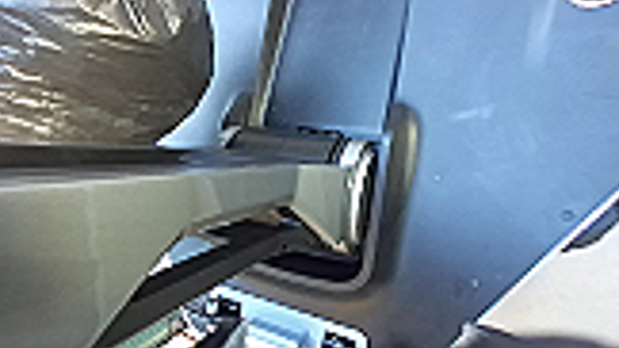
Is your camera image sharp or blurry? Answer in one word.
Blurry
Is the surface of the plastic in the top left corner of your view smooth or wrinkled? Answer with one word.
Wrinkled
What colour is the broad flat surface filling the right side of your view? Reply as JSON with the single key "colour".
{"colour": "blue-grey"}
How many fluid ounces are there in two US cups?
16 fluid ounces
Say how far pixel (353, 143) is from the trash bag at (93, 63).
~23cm
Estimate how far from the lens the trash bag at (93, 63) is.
~26cm
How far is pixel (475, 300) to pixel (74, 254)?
~36cm
